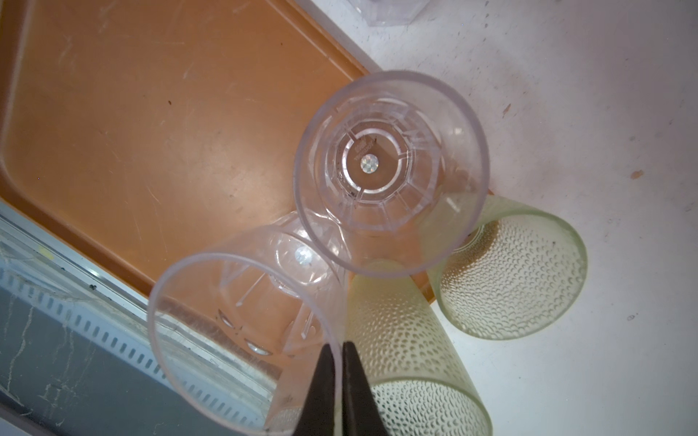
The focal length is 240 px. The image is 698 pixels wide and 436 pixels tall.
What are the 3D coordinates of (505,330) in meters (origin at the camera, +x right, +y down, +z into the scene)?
(0.097, 0.060, 0.139)

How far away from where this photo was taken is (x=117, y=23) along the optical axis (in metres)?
0.174

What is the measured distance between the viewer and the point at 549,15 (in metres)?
0.155

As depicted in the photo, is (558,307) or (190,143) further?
(190,143)

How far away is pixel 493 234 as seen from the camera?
18.5 cm

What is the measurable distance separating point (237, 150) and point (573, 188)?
0.863 ft

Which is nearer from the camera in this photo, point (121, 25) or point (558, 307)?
point (558, 307)

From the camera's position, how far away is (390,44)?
0.168 m

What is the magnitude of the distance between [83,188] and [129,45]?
0.127 meters

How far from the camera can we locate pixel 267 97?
0.596 ft

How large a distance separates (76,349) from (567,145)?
52.3 centimetres

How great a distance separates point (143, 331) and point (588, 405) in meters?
0.479

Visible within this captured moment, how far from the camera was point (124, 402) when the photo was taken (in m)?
0.309

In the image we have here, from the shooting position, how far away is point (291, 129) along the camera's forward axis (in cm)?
18.8

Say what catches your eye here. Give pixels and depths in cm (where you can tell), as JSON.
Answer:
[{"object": "flat orange-brown tray", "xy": [132, 132], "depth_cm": 19.7}, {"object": "pale frosted green tumbler", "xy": [408, 359], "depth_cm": 11.5}, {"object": "clear faceted tumbler", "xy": [242, 321]}]

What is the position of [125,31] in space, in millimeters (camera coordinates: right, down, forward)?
(-149, -125, 175)

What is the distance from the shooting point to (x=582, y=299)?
0.710 feet

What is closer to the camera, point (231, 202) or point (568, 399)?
point (231, 202)
